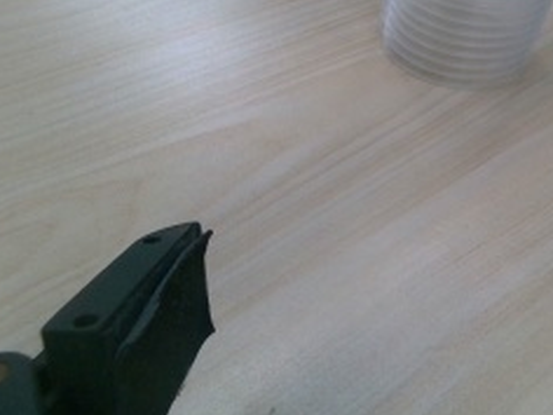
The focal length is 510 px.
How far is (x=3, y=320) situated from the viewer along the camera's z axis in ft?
0.52

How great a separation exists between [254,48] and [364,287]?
0.417 feet

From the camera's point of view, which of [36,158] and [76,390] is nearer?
[76,390]

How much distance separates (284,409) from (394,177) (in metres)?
0.09

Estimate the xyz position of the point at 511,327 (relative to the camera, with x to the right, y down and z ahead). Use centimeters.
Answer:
(7.2, 3.7, 14.6)

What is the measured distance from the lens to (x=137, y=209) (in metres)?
0.18

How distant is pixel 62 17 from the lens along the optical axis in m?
0.25

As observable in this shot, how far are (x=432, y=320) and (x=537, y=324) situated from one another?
0.03 meters

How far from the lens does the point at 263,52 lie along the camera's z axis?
0.23m

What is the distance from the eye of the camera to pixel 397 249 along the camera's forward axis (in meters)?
0.17

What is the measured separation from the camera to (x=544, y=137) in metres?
0.19

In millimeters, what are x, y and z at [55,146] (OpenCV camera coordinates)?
(-80, -22, 198)

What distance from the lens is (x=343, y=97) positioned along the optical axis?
0.691ft

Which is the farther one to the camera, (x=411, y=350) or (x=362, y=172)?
(x=362, y=172)

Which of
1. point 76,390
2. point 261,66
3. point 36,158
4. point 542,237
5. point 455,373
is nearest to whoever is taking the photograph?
point 76,390

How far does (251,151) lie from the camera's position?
19.4 cm

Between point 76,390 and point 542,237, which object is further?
point 542,237

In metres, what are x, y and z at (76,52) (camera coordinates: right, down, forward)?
(-0.084, -0.066, 0.232)

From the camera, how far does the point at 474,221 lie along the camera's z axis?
0.559 ft

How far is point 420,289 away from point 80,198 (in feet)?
0.39

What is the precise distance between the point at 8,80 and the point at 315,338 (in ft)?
0.54

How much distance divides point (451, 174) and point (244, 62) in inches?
4.02

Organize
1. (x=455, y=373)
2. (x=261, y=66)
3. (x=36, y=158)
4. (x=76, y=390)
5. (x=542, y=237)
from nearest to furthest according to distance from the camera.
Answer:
(x=76, y=390) < (x=455, y=373) < (x=542, y=237) < (x=36, y=158) < (x=261, y=66)
